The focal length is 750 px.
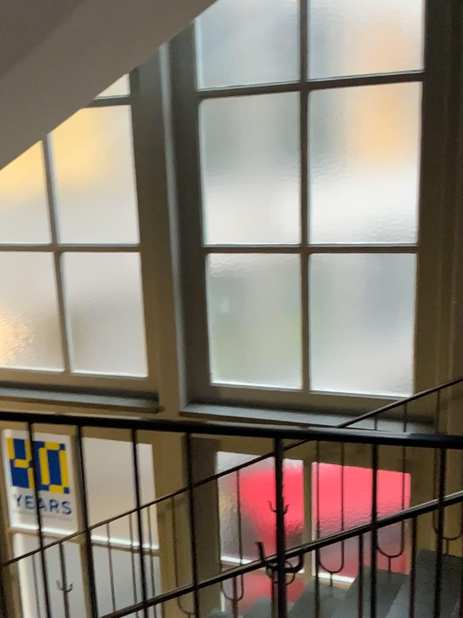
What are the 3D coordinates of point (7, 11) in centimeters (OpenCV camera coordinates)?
(-78, -103, 259)

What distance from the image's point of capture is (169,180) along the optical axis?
14.2 feet

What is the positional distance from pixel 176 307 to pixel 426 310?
57.1 inches

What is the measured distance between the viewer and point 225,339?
4578 mm

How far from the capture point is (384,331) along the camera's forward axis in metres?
4.26

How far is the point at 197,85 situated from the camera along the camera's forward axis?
431 centimetres

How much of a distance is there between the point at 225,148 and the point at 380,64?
947 mm

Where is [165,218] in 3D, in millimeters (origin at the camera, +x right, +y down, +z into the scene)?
(-385, -525, 4379)

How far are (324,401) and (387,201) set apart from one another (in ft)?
4.03

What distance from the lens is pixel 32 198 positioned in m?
4.80

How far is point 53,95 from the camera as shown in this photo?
10.9 ft

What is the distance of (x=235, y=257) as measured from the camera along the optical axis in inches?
174

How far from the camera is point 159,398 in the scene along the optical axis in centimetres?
463

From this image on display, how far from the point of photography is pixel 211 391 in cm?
465

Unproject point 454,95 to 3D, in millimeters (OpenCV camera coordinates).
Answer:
(1076, -1029, 3714)

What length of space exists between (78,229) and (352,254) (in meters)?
1.76

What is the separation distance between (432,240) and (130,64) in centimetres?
179

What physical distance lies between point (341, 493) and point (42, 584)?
250 cm
